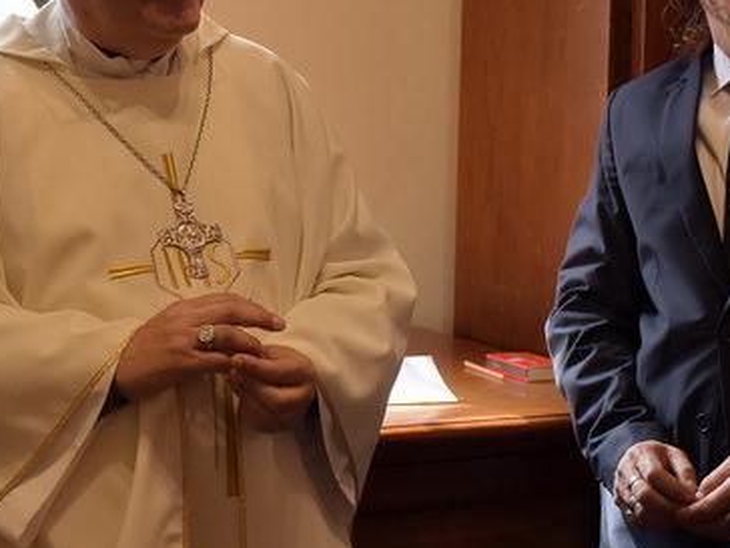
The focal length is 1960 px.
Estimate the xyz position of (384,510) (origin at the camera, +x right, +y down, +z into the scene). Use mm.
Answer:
(32, 406, 3382)

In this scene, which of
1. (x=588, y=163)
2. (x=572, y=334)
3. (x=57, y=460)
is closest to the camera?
(x=57, y=460)

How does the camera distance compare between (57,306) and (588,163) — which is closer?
(57,306)

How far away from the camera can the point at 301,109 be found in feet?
10.1

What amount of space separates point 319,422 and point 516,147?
4.55 ft

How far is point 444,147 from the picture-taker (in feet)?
14.7

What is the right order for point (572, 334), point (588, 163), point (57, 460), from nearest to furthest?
point (57, 460)
point (572, 334)
point (588, 163)

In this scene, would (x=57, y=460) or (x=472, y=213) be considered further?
(x=472, y=213)

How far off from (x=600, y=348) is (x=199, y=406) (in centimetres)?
69

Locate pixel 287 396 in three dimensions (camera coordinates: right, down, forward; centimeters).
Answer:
(-11, 17, 273)

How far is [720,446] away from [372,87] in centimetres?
167

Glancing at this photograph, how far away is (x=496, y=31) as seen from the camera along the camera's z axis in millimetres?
4131

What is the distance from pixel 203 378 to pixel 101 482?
211mm

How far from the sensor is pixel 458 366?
395 cm

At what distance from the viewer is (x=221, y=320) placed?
270cm

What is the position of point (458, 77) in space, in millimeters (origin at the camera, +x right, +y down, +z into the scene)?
(208, -444, 4478)

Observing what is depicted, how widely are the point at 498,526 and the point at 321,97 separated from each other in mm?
1223

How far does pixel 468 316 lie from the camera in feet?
14.1

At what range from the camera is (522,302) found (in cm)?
410

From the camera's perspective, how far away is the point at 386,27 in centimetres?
439

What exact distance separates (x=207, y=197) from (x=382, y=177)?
151cm

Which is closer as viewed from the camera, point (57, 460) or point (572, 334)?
point (57, 460)

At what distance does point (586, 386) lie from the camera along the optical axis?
3131mm
